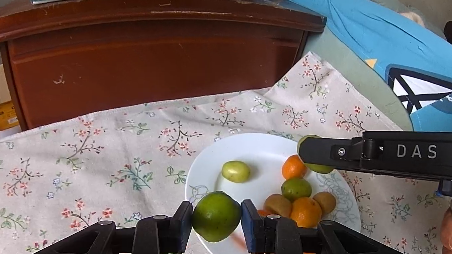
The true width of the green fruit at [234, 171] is three centimetres.
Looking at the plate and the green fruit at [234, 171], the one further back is the plate.
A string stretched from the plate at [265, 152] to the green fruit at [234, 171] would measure seven centimetres.
